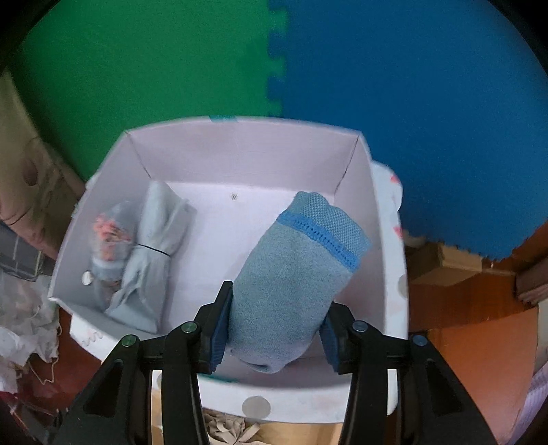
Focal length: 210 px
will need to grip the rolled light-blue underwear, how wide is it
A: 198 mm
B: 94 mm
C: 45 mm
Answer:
C
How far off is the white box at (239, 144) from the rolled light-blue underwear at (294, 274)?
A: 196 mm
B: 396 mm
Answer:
A
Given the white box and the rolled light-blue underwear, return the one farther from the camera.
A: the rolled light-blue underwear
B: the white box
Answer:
B
